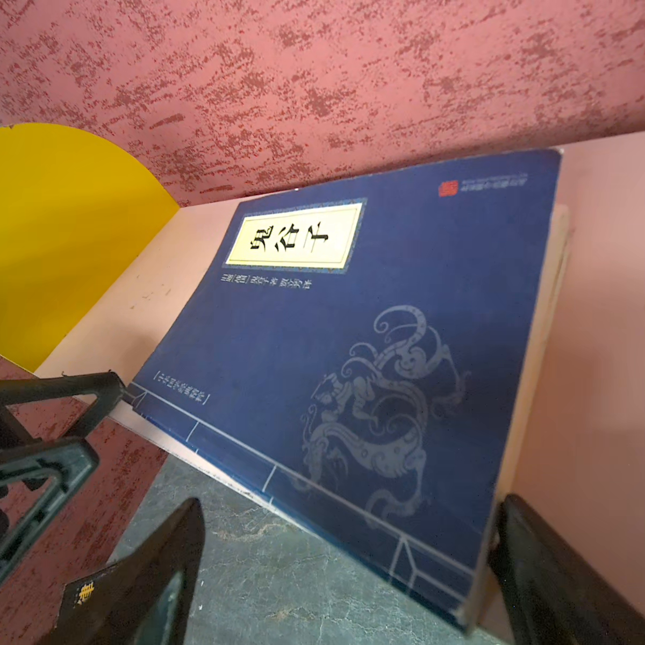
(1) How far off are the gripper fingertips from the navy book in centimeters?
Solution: 5.0 cm
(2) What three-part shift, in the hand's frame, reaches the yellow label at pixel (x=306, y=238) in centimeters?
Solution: left by 2.1 cm, up by 4.0 cm and forward by 11.2 cm
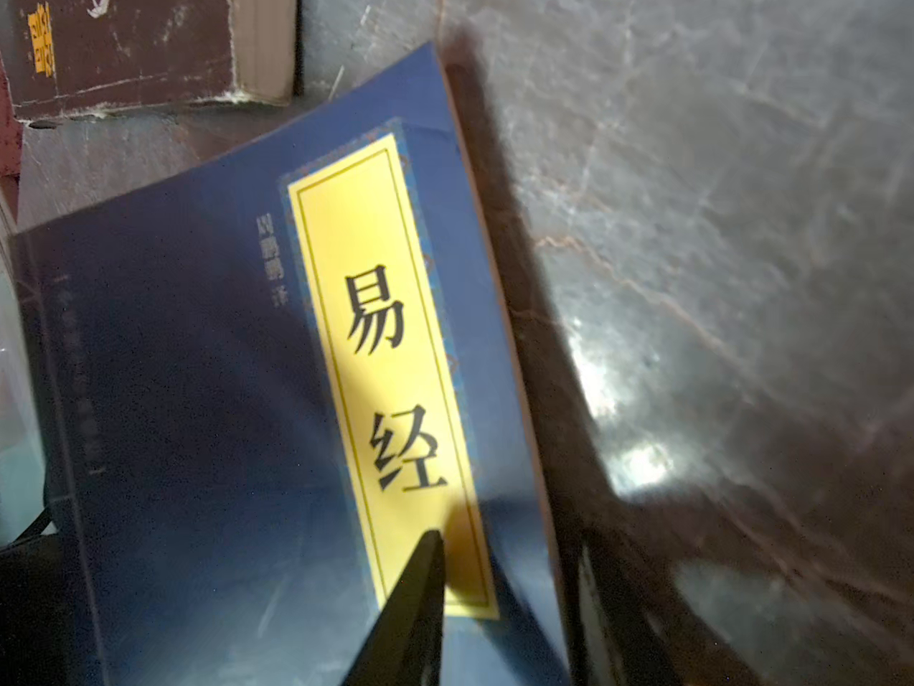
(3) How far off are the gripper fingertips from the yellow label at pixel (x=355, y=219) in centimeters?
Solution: 7.2 cm
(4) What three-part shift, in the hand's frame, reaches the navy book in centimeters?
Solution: left by 5.4 cm, up by 2.5 cm and forward by 3.2 cm
